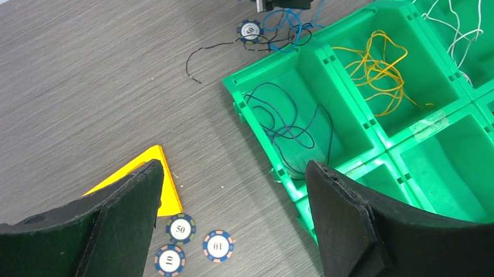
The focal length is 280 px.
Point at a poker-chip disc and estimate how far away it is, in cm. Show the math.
Location: (218, 247)
Endpoints: (218, 230), (218, 262)
Span in the image = 262 − 230 = 32 px
True span ≈ 4.1 cm
Distance = focal length × true span / span in the image = 280 × 4.1 / 32 = 35.9 cm
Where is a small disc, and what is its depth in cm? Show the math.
Location: (181, 225)
Endpoints: (174, 216), (188, 242)
Span in the image = √((188 − 174)² + (242 − 216)²) = 30 px
True span ≈ 3.9 cm
Distance = focal length × true span / span in the image = 280 × 3.9 / 30 = 36.4 cm
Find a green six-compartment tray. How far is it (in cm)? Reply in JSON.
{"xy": [434, 153], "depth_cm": 39.3}
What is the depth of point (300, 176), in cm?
38.7
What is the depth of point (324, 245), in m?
0.119
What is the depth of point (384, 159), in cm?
31.6
